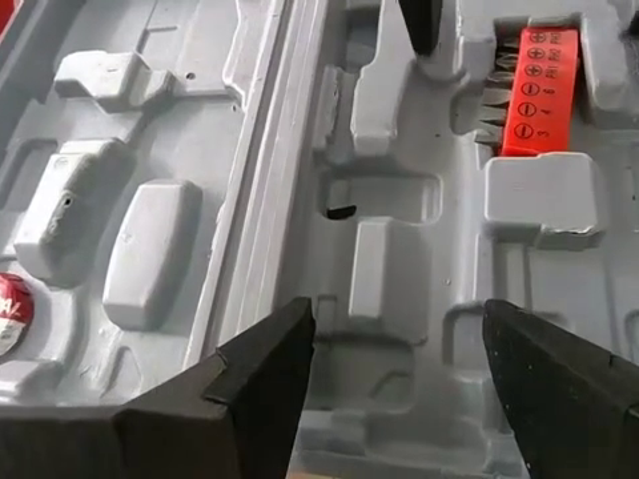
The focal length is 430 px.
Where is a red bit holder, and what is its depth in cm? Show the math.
Position in the image: (547, 61)
Endpoints: (512, 89), (573, 96)
Size in the image = √((573 - 512)² + (96 - 89)²) = 61 px
True size ≈ 1.6 cm
Depth = focal length · true size / size in the image = 430 · 1.6 / 61 = 11.3 cm
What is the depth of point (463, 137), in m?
0.124
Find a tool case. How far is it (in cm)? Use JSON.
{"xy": [276, 206], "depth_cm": 11.0}
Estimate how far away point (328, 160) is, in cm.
12.2
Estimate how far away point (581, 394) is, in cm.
6.6
